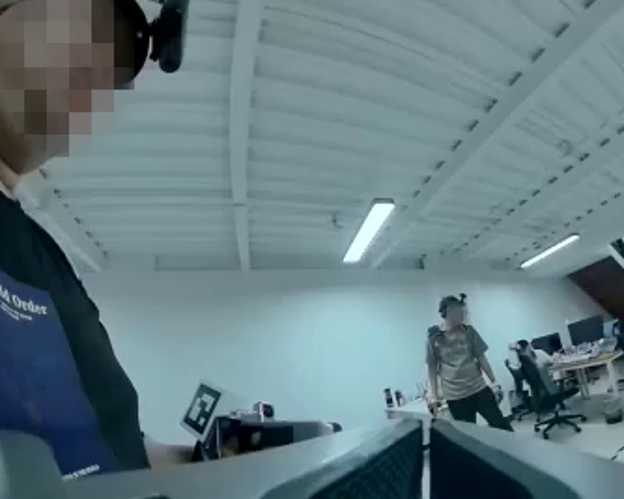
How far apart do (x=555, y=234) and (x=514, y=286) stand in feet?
4.236

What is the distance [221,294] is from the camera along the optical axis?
3.711m

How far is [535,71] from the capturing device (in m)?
1.340

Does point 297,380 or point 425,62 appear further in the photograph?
point 297,380

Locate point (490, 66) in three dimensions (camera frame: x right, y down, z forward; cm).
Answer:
(107.0, -130.3, 149.7)

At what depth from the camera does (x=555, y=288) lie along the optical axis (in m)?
4.453

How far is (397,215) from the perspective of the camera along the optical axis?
320.9 cm

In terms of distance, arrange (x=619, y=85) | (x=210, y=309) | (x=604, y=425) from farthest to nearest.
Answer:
(x=210, y=309) > (x=604, y=425) > (x=619, y=85)

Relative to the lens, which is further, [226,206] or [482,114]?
[226,206]

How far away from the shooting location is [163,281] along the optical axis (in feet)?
12.128

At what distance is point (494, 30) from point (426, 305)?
140.43 inches

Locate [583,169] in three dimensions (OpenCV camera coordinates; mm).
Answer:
(2762, -1012, 2050)

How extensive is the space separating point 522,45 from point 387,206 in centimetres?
154.6

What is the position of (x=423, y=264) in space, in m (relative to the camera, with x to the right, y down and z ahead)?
(1.787, 0.222, 4.365)

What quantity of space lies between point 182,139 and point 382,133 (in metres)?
1.518

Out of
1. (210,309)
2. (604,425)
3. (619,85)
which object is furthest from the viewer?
(210,309)

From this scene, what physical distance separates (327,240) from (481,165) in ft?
6.738

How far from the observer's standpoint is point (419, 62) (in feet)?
5.202

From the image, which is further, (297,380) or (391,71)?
(297,380)

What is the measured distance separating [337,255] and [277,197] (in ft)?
5.003

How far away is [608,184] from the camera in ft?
7.688

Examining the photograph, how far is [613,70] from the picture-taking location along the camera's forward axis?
1151mm

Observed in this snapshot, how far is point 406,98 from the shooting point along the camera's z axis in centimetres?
183.9
